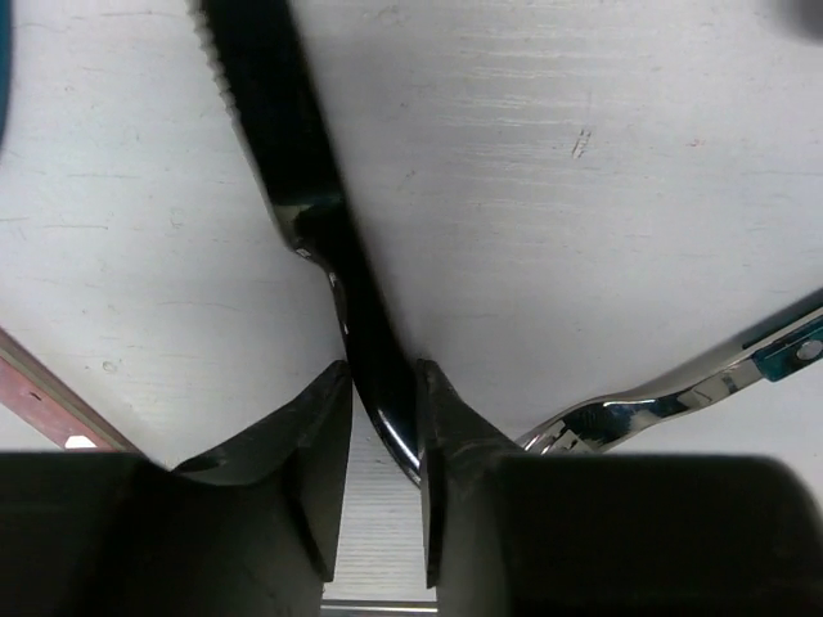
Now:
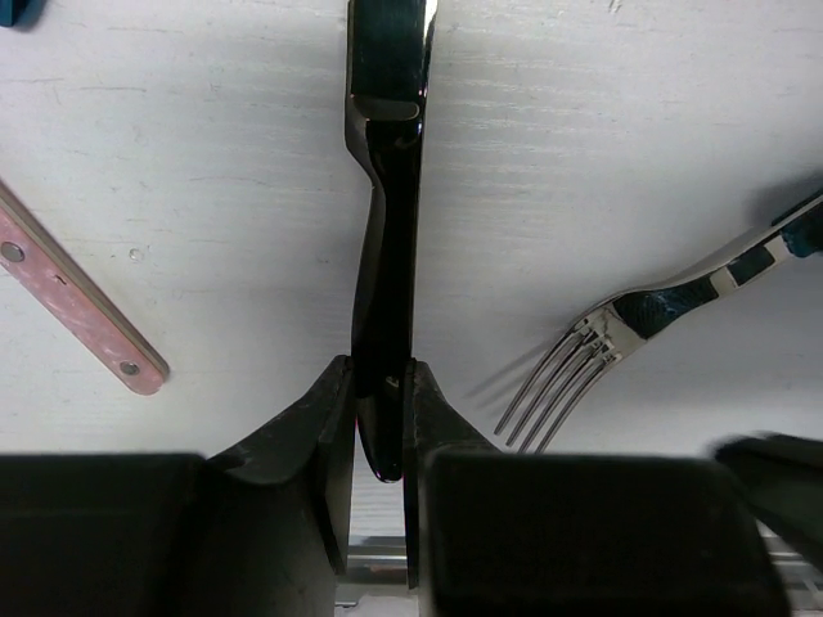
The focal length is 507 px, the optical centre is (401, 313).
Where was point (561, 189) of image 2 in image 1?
[527, 311]
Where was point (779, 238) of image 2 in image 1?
[750, 362]
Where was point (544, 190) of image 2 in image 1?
[510, 313]
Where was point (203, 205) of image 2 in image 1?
[172, 325]
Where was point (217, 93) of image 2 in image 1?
[179, 230]
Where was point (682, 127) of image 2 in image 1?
[649, 257]
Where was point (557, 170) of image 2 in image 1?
[523, 295]
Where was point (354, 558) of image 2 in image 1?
[338, 616]
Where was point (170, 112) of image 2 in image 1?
[133, 246]
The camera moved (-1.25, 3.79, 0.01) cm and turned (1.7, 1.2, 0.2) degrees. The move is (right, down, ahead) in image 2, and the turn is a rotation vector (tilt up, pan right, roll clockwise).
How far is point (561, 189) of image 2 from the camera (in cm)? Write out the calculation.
In image 1: (527, 311)
Lens distortion: small
Corrected for the turn = (527, 311) rotated by (-1.7, -1.2, -0.2) degrees = (516, 326)
Shift in y = 326 - 189 = 137 px
Pixels from centre = 326 - 313 = 13 px
Depth = (focal length × move down - pixels from centre × move ahead) / shift = (507 × 3.79 - 13 × 0.01) / 137 = (1921.53 - 0.13) / 137 = 1921.4 / 137 = 14.0 cm
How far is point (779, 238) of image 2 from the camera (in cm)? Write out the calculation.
In image 1: (750, 362)
Lens distortion: small
Corrected for the turn = (750, 362) rotated by (-1.7, -1.2, -0.2) degrees = (736, 375)
Shift in y = 375 - 238 = 137 px
Pixels from centre = 375 - 313 = 62 px
Depth = (focal length × move down - pixels from centre × move ahead) / shift = (507 × 3.79 - 62 × 0.01) / 137 = (1921.53 - 0.62) / 137 = 1920.91 / 137 = 14.0 cm
